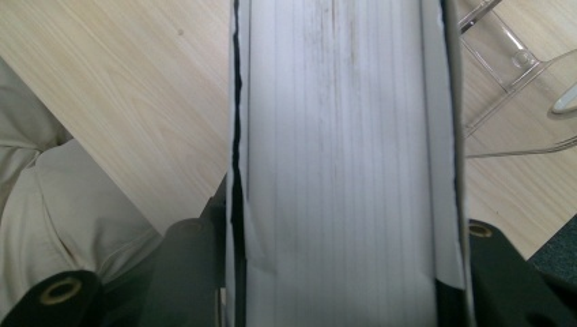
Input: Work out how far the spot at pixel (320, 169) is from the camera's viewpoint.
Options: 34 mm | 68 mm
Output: 68 mm
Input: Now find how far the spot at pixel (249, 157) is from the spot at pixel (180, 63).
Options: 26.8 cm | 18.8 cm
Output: 26.8 cm
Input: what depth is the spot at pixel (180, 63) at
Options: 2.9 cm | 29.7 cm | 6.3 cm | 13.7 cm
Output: 29.7 cm
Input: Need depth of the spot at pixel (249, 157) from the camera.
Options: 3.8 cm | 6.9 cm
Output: 6.9 cm
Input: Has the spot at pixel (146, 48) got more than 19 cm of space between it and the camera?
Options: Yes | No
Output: Yes
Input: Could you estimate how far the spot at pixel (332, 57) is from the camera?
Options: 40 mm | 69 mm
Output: 69 mm
